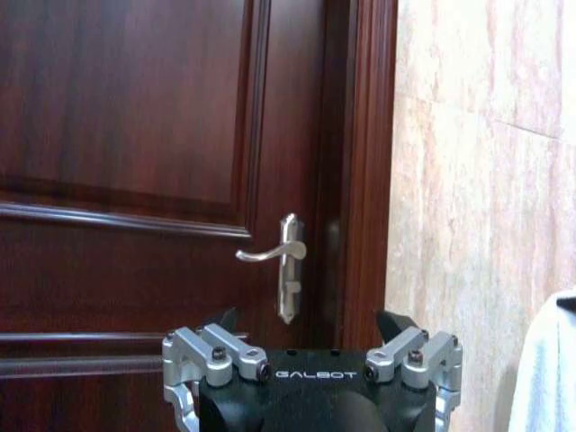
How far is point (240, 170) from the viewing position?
20.17 inches

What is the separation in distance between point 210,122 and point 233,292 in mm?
220

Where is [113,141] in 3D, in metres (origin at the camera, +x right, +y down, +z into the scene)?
(-0.271, -0.096, 0.456)

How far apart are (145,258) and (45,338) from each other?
0.15m

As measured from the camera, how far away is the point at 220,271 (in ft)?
1.63

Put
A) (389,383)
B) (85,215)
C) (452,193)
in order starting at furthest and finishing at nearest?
(452,193), (85,215), (389,383)

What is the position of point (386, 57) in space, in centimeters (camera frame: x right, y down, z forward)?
(15.5, -20.1, 47.0)

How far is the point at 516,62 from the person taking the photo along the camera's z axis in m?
0.57

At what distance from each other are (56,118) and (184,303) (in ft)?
0.91

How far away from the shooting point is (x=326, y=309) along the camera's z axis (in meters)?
0.49

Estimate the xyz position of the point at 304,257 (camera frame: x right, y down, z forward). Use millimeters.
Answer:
(27, 45, 531)

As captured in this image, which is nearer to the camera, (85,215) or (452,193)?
(85,215)

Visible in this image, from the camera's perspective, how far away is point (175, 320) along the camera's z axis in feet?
1.56

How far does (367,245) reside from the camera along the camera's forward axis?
44.9 centimetres

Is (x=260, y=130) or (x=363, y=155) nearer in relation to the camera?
(x=363, y=155)

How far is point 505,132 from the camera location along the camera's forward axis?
558mm

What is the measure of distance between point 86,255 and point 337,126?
421mm

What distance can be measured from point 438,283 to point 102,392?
0.55m

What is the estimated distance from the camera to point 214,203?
0.50 m

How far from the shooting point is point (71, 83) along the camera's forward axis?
1.451 ft

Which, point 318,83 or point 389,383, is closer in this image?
point 389,383

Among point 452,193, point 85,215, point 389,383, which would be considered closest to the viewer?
point 389,383

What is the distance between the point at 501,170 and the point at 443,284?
212 millimetres
